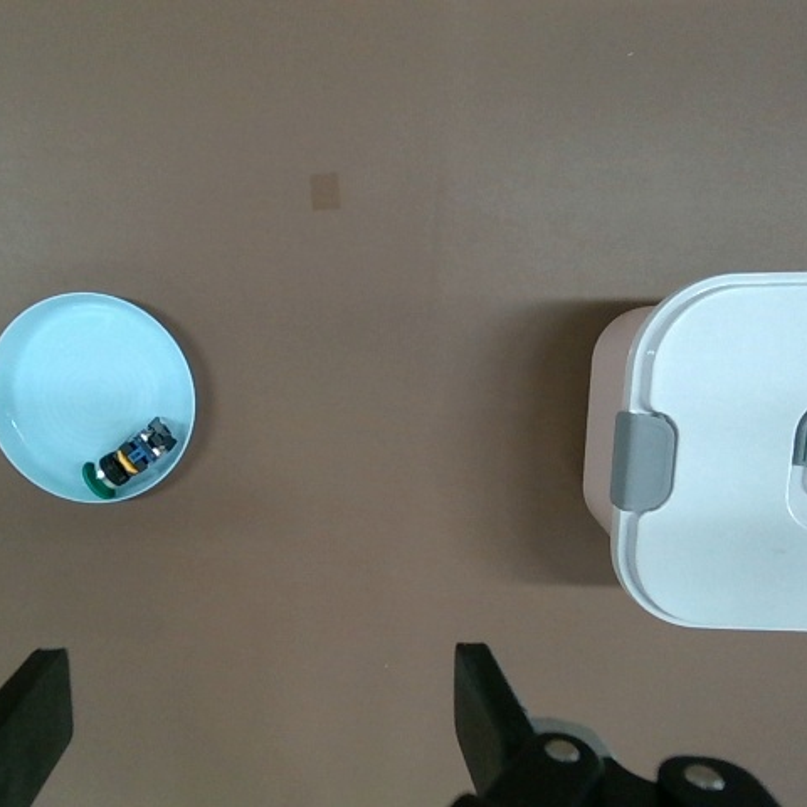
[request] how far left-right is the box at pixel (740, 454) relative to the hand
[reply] right 0.288 m
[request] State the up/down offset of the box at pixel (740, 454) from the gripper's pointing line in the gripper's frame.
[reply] up 0.012 m
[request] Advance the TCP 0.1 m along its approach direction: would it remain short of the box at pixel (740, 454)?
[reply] yes
